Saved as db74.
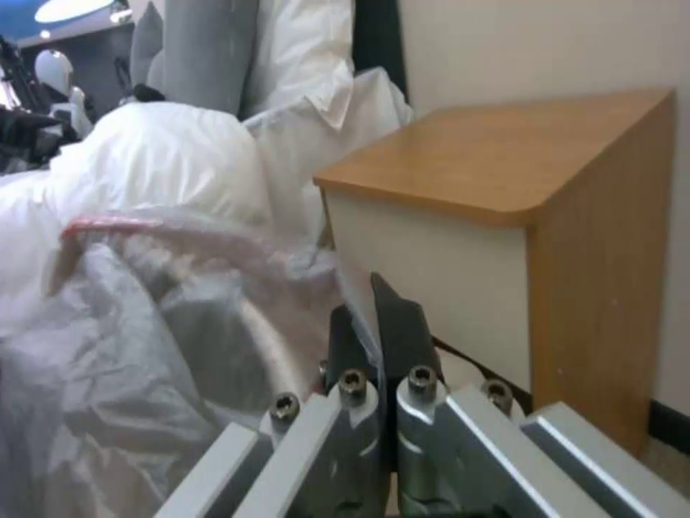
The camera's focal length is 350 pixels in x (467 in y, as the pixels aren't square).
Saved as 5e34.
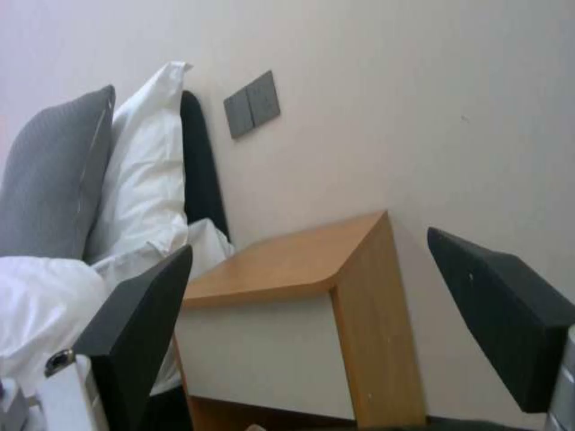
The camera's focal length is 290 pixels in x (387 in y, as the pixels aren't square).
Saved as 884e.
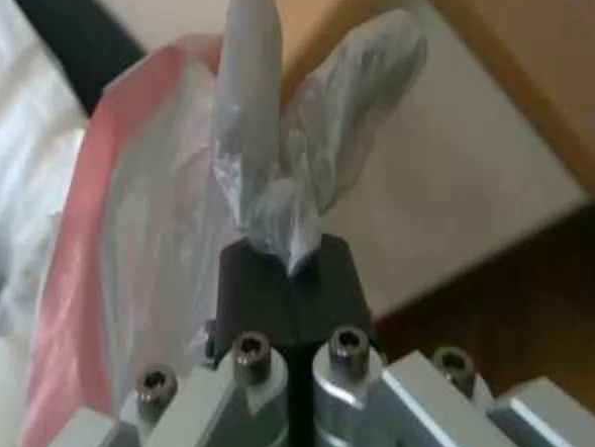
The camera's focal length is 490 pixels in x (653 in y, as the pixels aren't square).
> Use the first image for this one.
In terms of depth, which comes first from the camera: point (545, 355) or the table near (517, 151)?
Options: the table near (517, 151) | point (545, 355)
point (545, 355)
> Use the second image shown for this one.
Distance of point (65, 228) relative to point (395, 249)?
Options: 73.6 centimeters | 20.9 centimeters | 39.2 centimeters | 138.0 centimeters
73.6 centimeters
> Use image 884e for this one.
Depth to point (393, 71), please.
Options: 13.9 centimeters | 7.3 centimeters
13.9 centimeters
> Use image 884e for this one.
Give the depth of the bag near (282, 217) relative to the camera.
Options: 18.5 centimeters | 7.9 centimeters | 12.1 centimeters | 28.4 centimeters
12.1 centimeters
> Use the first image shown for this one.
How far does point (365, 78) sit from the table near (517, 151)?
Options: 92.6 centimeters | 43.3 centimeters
43.3 centimeters
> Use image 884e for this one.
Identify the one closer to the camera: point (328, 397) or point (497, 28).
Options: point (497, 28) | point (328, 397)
point (328, 397)
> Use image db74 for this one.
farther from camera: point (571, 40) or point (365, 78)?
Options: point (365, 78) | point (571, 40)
point (365, 78)
